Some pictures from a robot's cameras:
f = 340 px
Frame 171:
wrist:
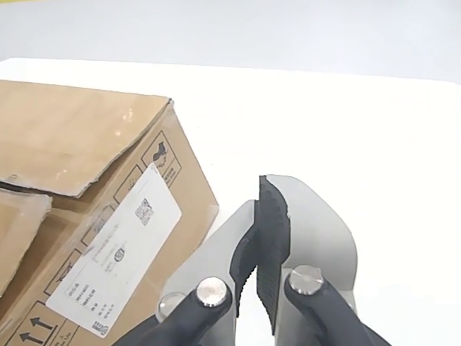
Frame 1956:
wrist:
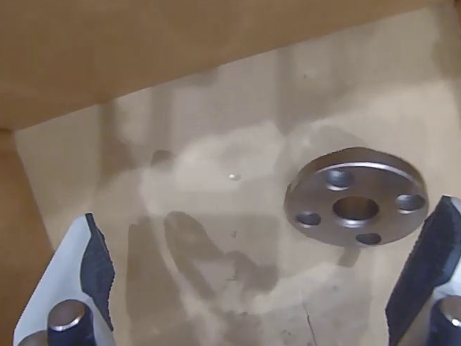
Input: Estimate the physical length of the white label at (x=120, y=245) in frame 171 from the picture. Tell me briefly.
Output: I'd guess 12.9 cm.
